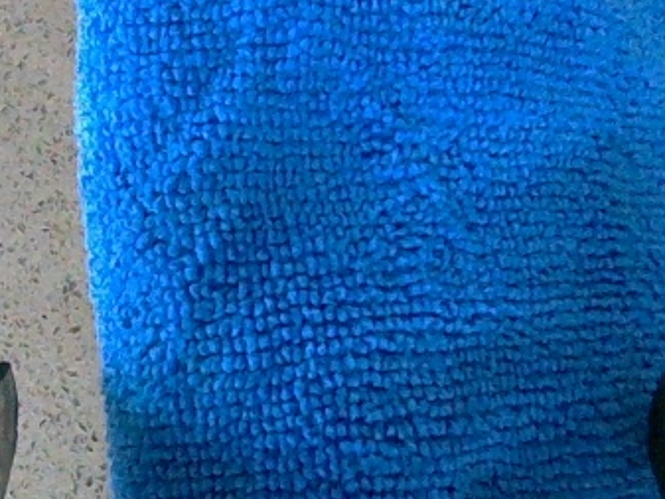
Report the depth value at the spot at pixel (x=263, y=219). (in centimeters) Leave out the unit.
9.2

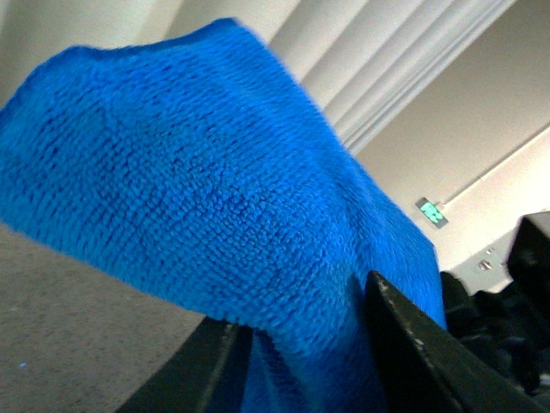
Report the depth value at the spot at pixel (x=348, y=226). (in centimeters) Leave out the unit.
10.4

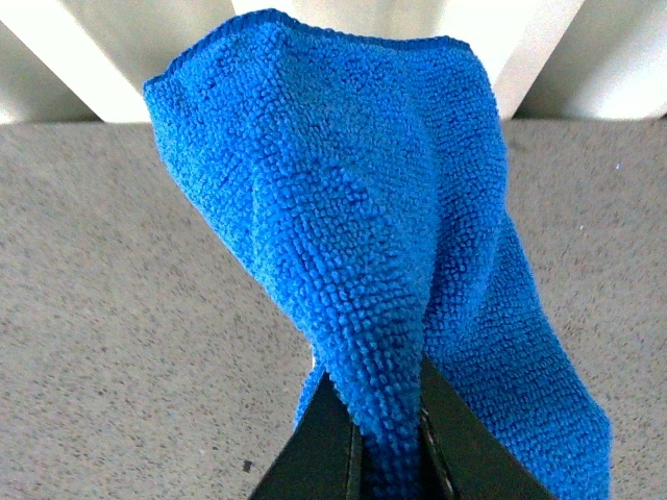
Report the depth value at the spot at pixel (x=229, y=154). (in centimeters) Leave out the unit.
9.6

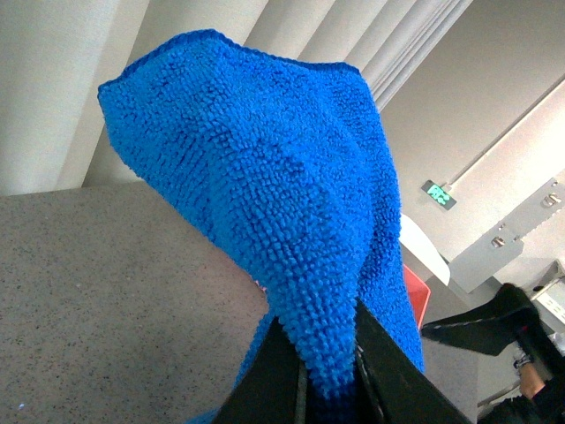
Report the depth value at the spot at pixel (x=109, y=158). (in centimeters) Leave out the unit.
51.9

